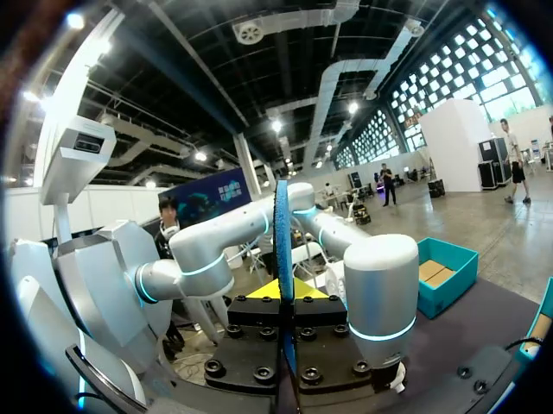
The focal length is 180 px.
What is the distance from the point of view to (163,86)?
2.690 meters

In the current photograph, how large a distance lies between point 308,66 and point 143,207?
5.275 m

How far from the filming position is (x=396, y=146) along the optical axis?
635.9 cm

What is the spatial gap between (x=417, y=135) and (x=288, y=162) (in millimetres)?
5464

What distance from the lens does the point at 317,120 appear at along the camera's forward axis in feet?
21.103

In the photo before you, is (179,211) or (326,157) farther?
(326,157)

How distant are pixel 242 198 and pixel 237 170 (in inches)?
12.66

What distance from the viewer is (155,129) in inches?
155.90

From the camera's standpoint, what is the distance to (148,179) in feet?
17.353

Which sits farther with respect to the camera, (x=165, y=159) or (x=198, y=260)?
(x=165, y=159)

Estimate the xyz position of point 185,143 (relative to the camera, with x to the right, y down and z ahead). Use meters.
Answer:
(-3.576, -2.384, 5.266)

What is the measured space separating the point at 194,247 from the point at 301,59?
517.6 cm

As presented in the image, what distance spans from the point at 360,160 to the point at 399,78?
4.129m

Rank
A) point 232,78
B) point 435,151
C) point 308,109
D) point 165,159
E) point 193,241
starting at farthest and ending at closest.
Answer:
point 308,109 → point 165,159 → point 435,151 → point 232,78 → point 193,241

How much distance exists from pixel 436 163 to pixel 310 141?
4871 mm

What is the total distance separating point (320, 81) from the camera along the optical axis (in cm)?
433.5

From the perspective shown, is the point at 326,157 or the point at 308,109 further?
the point at 326,157

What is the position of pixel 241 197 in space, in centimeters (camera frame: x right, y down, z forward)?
(-50.9, -16.4, 192.8)

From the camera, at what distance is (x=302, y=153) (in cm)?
712.2

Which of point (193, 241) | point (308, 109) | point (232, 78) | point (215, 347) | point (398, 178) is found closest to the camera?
point (193, 241)

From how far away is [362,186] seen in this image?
684.9 centimetres

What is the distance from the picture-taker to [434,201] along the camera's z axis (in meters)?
3.932

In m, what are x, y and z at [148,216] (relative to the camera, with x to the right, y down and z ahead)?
(-2.626, 0.089, 2.670)
